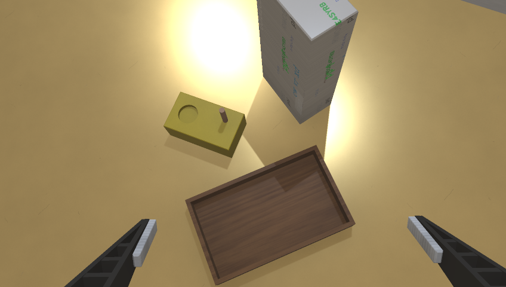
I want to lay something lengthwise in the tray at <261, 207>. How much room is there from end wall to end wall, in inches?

4.3 in.

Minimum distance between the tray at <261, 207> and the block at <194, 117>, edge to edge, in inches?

0.9 in.

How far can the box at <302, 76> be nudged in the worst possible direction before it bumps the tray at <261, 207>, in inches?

1.1 in.

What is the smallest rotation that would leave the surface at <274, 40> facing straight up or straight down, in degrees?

90°.

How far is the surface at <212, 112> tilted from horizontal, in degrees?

0°.

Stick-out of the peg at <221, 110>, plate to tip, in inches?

0.8 in.

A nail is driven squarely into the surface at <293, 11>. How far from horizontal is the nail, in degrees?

89°.

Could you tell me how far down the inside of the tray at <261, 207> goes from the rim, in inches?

0.5 in.

